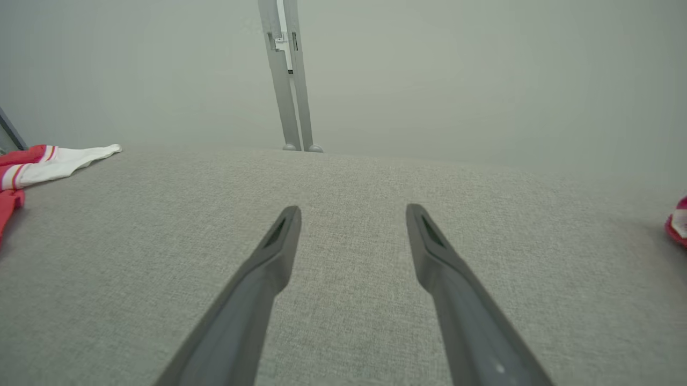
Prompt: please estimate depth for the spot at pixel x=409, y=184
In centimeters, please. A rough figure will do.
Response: Roughly 30 centimeters from the viewpoint.

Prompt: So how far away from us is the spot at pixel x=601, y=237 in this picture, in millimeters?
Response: 220 millimeters from the camera.

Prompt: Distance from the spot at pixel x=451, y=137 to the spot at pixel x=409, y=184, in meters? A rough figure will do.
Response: 0.37 meters or so.

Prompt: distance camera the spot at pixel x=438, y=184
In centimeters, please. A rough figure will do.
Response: 30 centimeters or so.

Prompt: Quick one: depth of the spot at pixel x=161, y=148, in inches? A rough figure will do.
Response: I'd say 17 inches.

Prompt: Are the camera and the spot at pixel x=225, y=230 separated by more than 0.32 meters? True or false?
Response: false

